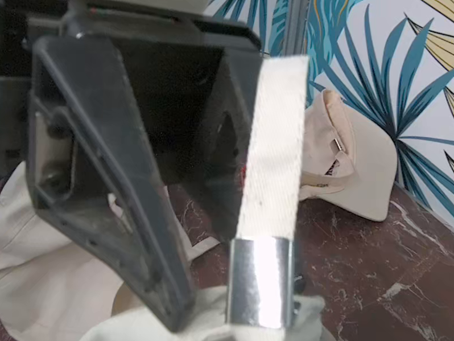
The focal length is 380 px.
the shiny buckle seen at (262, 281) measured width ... 0.6 inches
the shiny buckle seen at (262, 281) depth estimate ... 3.7 inches
